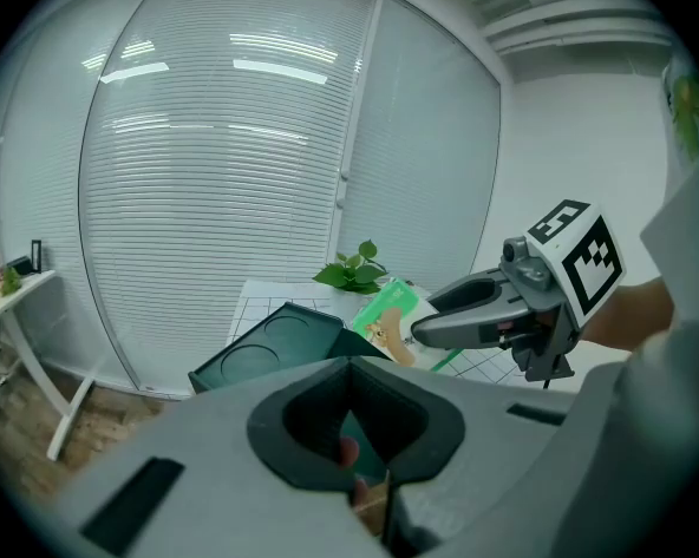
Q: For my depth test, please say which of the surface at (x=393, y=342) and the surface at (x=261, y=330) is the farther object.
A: the surface at (x=261, y=330)
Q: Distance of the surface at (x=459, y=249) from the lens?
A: 103.4 cm
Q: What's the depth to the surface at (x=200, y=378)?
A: 17.0 cm
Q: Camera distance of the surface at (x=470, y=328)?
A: 12.6 cm
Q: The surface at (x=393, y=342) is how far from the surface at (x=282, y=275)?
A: 60.5 cm
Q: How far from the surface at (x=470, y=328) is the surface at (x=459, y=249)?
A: 111.8 cm
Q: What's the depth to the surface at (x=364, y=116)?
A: 56.0 cm
